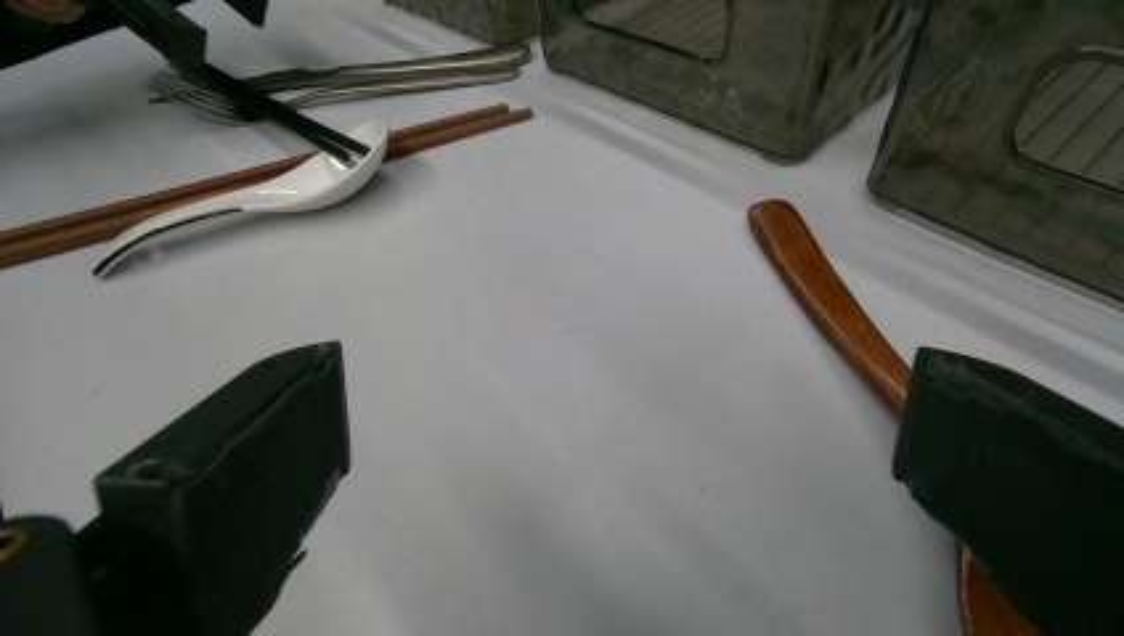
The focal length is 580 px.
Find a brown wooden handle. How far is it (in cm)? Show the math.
Pixel: (786, 239)
Opposite edges: (814, 318), (850, 291)
Span in the image = sqrt((850 - 814)**2 + (318 - 291)**2) = 45 px
True span ~ 1.4 cm
Depth = focal length * true span / span in the image = 580 * 1.4 / 45 = 18.0 cm
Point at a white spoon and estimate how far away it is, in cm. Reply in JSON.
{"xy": [322, 181], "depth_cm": 23.7}
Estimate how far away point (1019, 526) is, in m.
0.07
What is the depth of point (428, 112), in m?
0.29
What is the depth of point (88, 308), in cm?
22.4
